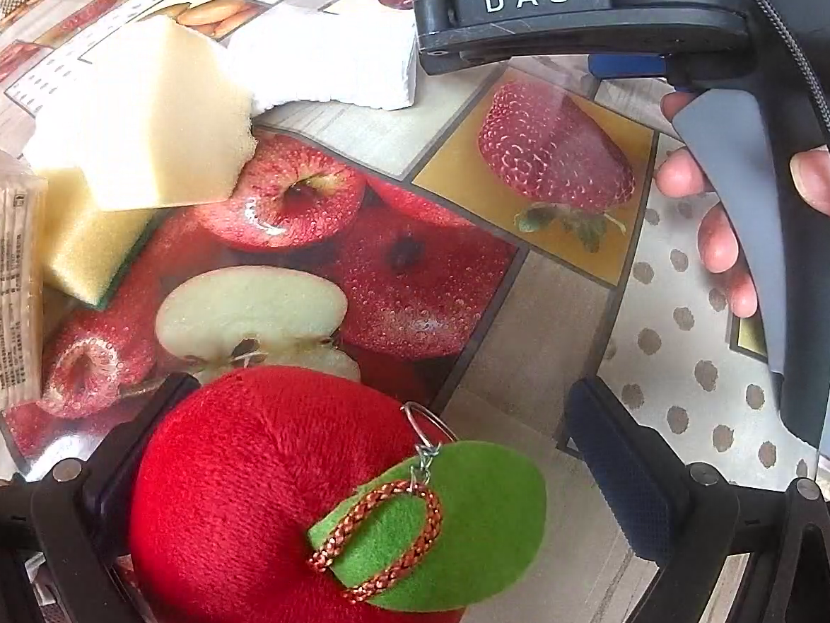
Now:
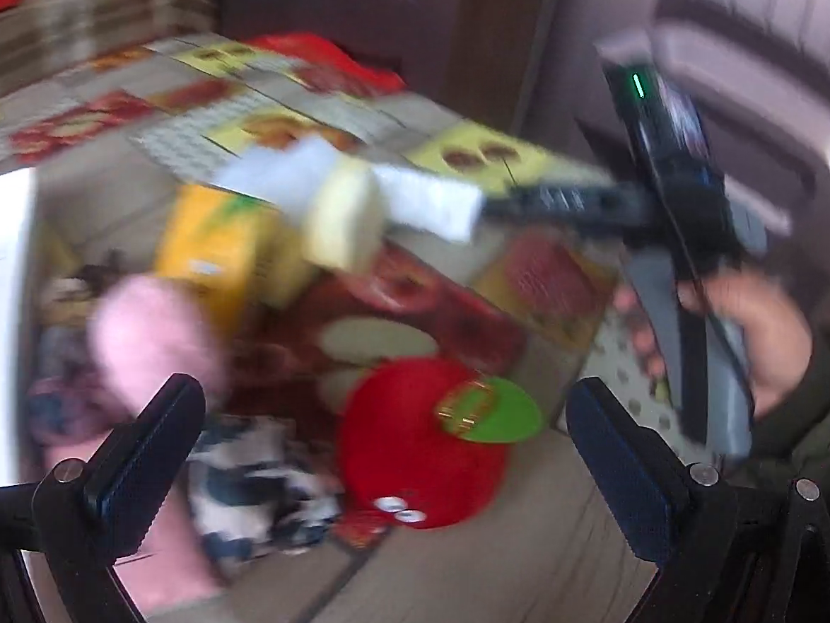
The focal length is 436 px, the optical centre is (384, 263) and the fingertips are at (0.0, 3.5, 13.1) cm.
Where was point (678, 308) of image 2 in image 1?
[779, 194]
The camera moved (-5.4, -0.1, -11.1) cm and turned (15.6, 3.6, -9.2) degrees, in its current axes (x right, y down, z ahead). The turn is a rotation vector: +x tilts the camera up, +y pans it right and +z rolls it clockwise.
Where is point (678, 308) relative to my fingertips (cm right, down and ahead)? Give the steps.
Match in image 1: (779, 194)
Lens distortion: too large to triangulate
Depth by eye ~ 19.0 cm
Right of the camera ~ 15.4 cm
Down from the camera ~ 2.3 cm
From the fingertips = (right, down, depth) - fingertips = (15.4, 2.3, 19.0) - (0.0, 3.5, 13.1) = (15.4, -1.2, 5.9) cm
Would the fingertips close on that exact spot? no
